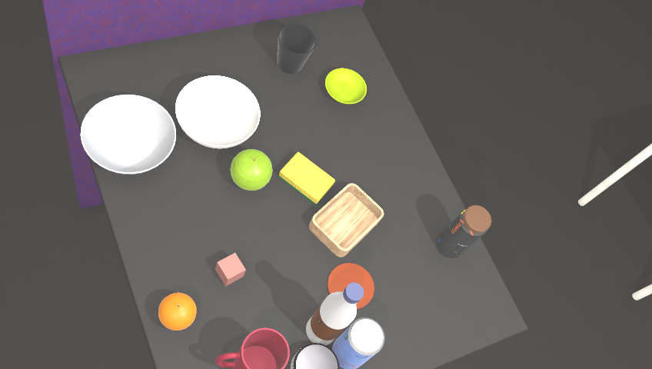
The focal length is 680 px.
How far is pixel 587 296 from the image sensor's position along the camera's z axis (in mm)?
2355

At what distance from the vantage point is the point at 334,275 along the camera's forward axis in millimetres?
1340

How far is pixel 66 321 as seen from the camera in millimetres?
1909

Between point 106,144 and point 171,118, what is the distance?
5.39 inches

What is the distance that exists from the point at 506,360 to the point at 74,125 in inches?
57.94

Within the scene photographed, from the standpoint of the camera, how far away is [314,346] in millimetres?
1235

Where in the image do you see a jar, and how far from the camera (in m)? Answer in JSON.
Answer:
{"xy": [464, 231], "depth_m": 1.318}

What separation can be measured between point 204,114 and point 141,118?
0.428 feet

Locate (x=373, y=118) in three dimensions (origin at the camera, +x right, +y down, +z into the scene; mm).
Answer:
(107, -148, 1540)

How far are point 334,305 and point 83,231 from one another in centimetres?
116.6

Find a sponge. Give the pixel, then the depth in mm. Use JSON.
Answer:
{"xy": [306, 177], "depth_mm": 1401}

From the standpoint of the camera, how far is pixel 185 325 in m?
1.191

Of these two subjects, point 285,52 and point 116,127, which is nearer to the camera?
point 116,127

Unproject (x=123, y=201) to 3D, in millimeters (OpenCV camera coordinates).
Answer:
(-389, 33, 1310)

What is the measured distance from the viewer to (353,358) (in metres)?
1.196

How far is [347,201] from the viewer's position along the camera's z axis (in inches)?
56.09

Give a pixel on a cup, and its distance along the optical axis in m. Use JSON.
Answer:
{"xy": [296, 44], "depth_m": 1.541}

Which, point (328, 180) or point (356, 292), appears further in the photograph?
point (328, 180)

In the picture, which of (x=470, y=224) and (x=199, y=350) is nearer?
(x=199, y=350)

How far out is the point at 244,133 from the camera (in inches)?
55.89

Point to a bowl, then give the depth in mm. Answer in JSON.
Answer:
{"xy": [345, 86], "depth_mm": 1558}
